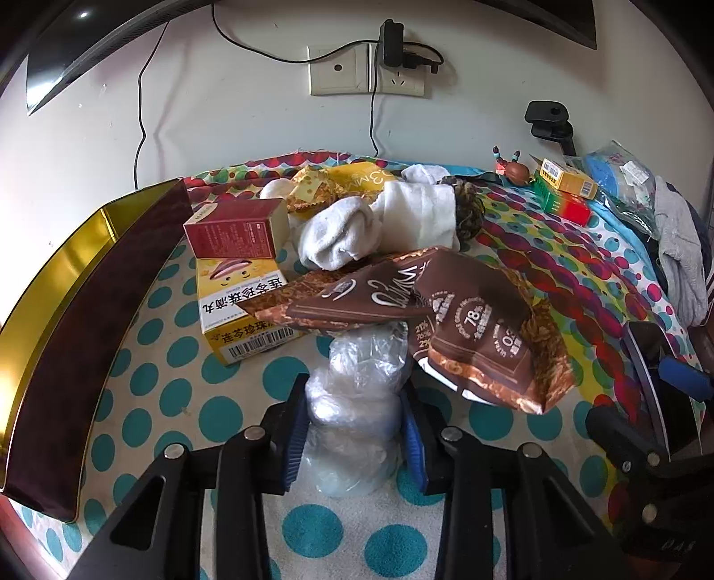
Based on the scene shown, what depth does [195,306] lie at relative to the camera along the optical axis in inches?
6.76

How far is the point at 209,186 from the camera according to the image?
1.065 feet

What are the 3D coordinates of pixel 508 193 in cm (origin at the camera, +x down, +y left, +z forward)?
(-15.9, -21.9, 31.6)

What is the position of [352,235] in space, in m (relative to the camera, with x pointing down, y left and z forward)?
(-0.036, 0.000, 0.136)

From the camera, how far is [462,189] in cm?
18.5

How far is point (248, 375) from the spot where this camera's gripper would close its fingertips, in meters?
0.055

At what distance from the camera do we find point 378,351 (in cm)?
10.3

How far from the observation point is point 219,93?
10.89 inches

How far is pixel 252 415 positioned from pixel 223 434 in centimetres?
1.8

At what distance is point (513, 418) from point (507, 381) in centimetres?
6.7

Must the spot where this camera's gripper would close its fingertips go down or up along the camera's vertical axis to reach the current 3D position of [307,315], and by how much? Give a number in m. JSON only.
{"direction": "up", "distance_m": 0.032}

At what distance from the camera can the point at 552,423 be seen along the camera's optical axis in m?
0.106

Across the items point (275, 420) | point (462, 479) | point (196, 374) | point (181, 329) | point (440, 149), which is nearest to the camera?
point (462, 479)

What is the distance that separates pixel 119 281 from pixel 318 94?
346mm

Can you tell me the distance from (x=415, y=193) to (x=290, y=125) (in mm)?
293

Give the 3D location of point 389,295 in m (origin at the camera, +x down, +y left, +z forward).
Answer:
(-0.004, -0.013, 0.099)

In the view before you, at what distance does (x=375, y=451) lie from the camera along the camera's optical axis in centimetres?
9.0

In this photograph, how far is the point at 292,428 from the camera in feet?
0.259

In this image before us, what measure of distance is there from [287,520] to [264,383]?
0.228 ft

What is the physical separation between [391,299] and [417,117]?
384mm

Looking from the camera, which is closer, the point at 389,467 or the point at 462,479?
the point at 462,479

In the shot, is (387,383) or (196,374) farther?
(196,374)

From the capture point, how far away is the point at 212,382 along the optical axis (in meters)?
0.131

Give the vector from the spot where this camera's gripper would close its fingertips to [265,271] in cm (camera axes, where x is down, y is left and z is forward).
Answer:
(-5.5, 4.9, 1.7)

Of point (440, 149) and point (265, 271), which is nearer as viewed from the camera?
point (265, 271)

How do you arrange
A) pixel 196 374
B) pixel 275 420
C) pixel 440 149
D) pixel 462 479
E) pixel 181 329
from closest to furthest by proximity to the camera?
pixel 462 479 → pixel 275 420 → pixel 196 374 → pixel 181 329 → pixel 440 149

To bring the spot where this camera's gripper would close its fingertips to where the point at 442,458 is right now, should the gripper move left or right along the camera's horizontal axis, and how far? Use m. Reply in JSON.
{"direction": "right", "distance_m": 0.026}
